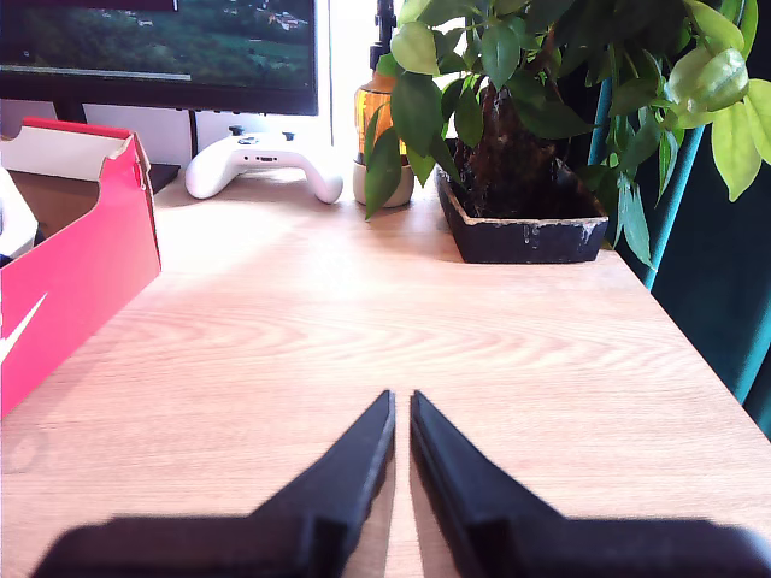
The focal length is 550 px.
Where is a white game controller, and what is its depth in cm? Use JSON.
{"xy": [239, 153], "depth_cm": 56.4}
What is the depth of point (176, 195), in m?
0.56
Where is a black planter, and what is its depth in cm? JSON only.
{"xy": [483, 240], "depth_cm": 45.0}
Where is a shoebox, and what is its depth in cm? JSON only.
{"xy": [78, 175], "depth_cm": 39.0}
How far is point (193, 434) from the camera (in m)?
0.29
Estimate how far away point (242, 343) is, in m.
0.36
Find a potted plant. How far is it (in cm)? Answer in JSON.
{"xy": [670, 57], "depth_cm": 39.4}
